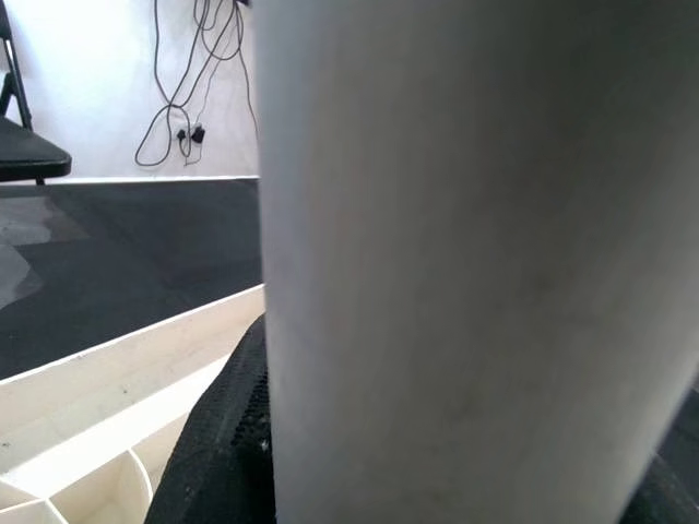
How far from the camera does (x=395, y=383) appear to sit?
5.2 centimetres

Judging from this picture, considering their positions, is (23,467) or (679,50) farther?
(23,467)

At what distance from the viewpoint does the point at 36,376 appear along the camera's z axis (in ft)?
0.608

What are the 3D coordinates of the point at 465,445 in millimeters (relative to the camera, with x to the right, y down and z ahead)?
(15, 24, 54)

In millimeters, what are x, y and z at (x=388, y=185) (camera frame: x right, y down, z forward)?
(4, -7, 44)

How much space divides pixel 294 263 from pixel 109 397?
0.207m

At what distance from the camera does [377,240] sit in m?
0.047

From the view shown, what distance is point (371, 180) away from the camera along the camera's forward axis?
4.5cm

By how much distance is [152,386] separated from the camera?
23.5cm

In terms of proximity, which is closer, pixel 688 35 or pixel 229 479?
pixel 688 35

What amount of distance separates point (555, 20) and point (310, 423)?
53 millimetres

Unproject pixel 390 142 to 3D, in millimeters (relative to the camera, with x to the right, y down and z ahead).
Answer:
(4, -11, 43)

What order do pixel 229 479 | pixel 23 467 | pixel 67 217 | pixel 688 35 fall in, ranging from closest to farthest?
1. pixel 688 35
2. pixel 229 479
3. pixel 23 467
4. pixel 67 217

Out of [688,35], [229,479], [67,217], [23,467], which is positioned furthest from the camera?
[67,217]

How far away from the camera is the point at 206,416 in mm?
68

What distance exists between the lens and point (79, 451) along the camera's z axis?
19.1cm

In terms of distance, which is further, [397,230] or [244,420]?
[244,420]

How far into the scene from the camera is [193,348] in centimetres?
26.7

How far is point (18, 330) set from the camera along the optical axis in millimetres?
243

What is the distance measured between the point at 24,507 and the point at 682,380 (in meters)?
0.183

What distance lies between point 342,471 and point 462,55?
5.3 cm
